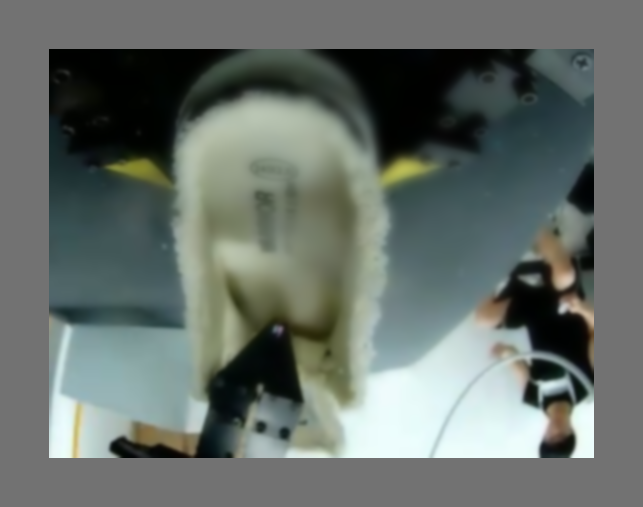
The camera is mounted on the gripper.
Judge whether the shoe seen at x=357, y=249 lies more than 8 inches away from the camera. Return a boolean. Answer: False
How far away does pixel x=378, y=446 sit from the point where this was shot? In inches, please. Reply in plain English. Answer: The z-distance from the camera to pixel x=378, y=446 is 48.5 inches.
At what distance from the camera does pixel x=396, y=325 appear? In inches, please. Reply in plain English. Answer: Pixel x=396, y=325 lies at roughly 13.6 inches from the camera.
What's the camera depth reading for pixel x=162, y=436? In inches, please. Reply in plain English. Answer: In this image, the depth of pixel x=162, y=436 is roughly 44.3 inches.
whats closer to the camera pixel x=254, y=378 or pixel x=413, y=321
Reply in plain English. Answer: Of the two, pixel x=254, y=378 and pixel x=413, y=321, the one nearest the camera is pixel x=254, y=378.
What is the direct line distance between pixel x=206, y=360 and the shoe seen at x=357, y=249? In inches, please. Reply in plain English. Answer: The actual distance between pixel x=206, y=360 and the shoe seen at x=357, y=249 is close to 3.3 inches.
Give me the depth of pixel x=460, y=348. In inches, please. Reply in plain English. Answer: Seen from the camera, pixel x=460, y=348 lies at a depth of 59.1 inches.
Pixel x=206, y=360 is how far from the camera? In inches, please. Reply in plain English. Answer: The estimated depth of pixel x=206, y=360 from the camera is 4.6 inches.
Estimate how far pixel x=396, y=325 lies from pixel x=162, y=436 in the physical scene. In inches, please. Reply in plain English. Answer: Pixel x=162, y=436 and pixel x=396, y=325 are 59.8 inches apart.
